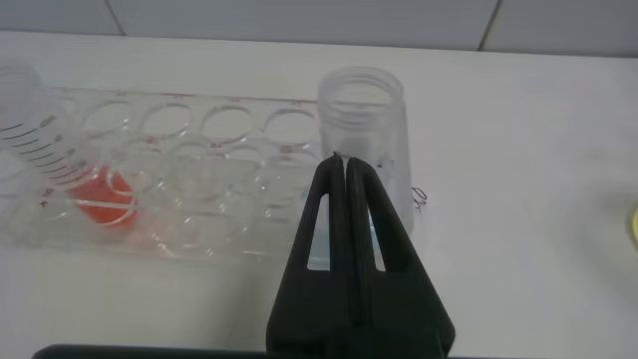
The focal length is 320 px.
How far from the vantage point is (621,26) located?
30.3 cm

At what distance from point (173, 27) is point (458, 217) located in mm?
352

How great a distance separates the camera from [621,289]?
0.191m

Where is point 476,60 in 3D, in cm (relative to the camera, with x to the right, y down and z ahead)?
(16.2, -12.5, 32.8)

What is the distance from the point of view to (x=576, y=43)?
321 millimetres

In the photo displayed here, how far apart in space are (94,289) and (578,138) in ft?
1.228

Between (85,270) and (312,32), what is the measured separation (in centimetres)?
29.6

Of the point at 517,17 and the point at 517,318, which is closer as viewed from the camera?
the point at 517,318

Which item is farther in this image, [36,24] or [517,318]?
[36,24]

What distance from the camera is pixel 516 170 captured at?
9.66 inches

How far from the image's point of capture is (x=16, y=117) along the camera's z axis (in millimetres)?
130

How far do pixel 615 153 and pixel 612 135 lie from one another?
0.067 ft

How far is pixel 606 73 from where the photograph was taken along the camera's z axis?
1.015ft

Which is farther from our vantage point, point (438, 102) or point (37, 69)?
point (37, 69)

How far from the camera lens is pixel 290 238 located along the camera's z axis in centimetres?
21.1

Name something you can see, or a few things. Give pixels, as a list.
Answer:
- clear plastic rack [199, 135]
- clear blue-pigment test tube [361, 114]

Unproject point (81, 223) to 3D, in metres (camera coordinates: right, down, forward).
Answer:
(-0.166, 0.029, 0.226)

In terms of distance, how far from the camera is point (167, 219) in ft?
0.717
